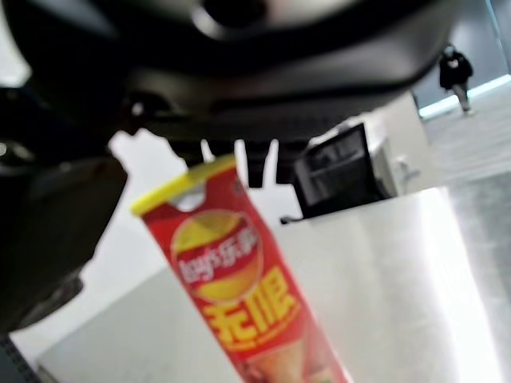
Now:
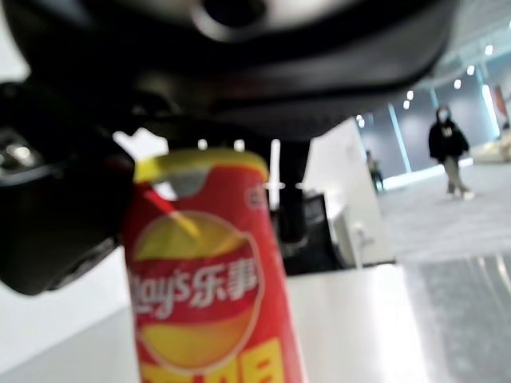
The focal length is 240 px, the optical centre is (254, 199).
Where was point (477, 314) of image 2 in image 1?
out of view
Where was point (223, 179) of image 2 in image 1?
moved
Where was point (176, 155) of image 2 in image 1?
moved
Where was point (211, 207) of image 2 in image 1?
moved
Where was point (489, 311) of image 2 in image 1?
out of view
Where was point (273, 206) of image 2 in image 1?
hidden
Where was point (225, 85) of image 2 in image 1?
on the gripper
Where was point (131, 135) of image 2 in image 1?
on the gripper
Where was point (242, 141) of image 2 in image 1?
on the gripper
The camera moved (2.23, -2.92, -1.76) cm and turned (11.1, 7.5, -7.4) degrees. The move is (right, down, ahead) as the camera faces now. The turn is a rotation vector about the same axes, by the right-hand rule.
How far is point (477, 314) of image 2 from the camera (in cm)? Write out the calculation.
Same point in image 1: out of view, so can't triangulate
Depth ~ 25.4 cm
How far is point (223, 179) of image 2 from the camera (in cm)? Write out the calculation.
Same point in image 1: it moved, so can't triangulate
Depth ~ 8.8 cm
